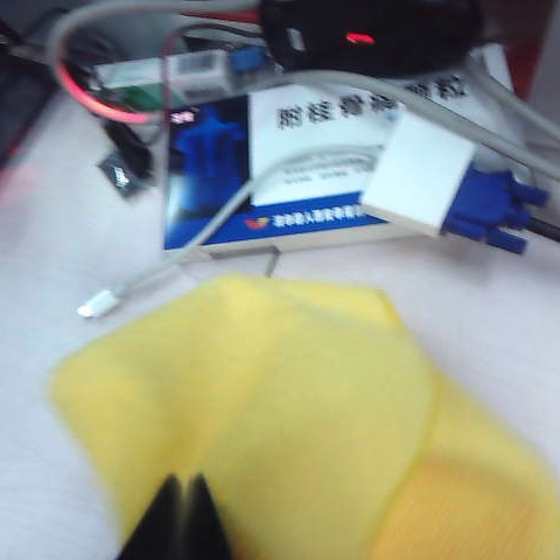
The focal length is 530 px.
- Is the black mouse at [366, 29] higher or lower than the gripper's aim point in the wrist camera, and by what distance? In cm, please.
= up by 4.8
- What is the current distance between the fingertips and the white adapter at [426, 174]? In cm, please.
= 20.8
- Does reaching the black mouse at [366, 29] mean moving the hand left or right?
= right
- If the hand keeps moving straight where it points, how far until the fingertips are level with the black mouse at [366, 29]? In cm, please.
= 23.3
